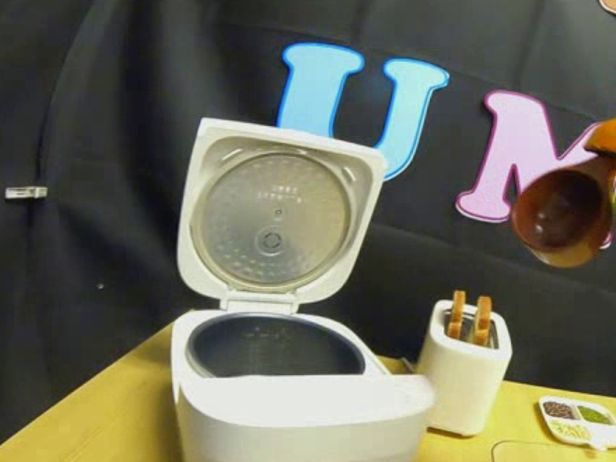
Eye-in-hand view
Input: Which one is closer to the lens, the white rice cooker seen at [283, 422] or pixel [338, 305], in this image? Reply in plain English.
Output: Between the white rice cooker seen at [283, 422] and pixel [338, 305], the one more in the foreground is the white rice cooker seen at [283, 422].
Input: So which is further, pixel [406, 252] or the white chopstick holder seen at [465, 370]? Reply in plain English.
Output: Given pixel [406, 252] and the white chopstick holder seen at [465, 370], the farther one from the lens is pixel [406, 252].
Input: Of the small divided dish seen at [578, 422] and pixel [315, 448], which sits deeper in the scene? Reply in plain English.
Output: Between the small divided dish seen at [578, 422] and pixel [315, 448], the one lying at greater depth is the small divided dish seen at [578, 422].
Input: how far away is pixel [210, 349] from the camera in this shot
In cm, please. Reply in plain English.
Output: Looking through the camera, pixel [210, 349] is about 51.8 centimetres away.
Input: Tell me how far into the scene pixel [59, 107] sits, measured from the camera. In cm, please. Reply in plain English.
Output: The camera sees pixel [59, 107] at a depth of 88.3 centimetres.
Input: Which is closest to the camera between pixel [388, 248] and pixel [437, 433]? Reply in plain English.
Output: Between pixel [388, 248] and pixel [437, 433], the lens is nearest to pixel [437, 433].
